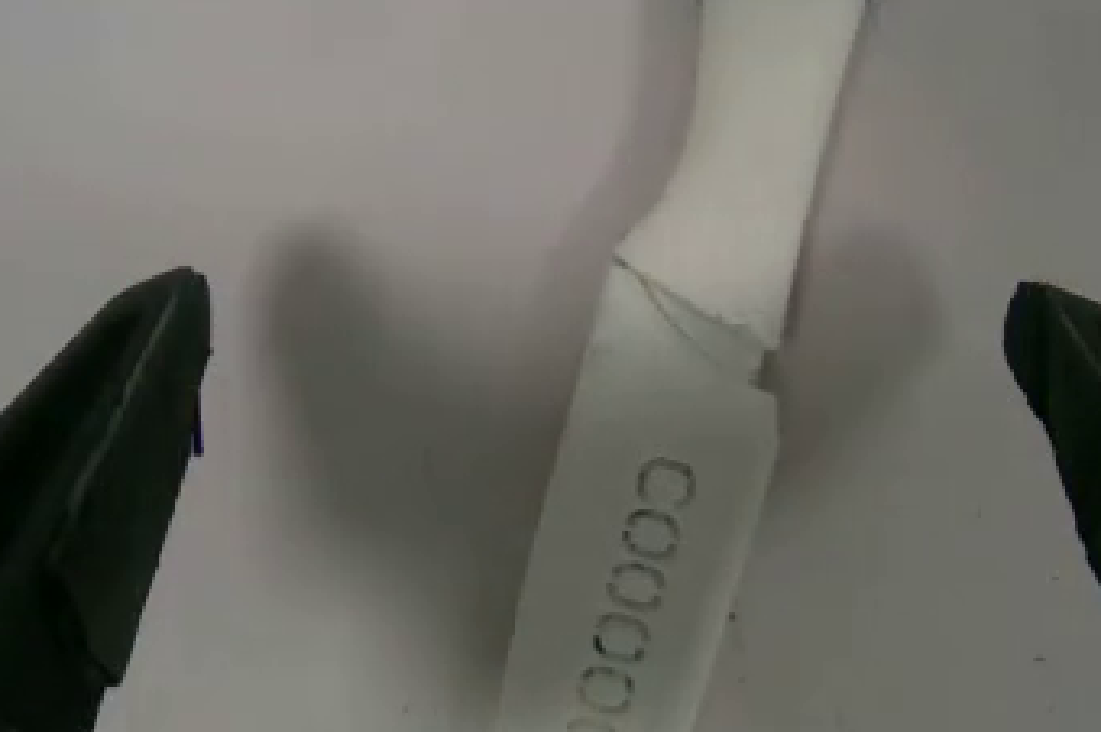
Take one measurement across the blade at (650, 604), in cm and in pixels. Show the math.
Physical size ~ 2.9 cm
Edges: (530, 571), (721, 625)
Size in pixels = sqrt((721 - 530)**2 + (625 - 571)**2) = 198 px
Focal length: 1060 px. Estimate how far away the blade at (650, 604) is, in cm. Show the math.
Distance = focal length * physical size / size in pixels = 1060 * 2.9 / 198 = 15.5 cm
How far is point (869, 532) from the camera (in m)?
0.16
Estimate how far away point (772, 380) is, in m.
0.16
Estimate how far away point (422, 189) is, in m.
0.17
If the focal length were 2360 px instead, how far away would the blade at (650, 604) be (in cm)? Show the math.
Distance = focal length * physical size / size in pixels = 2360 * 2.9 / 198 = 34.6 cm
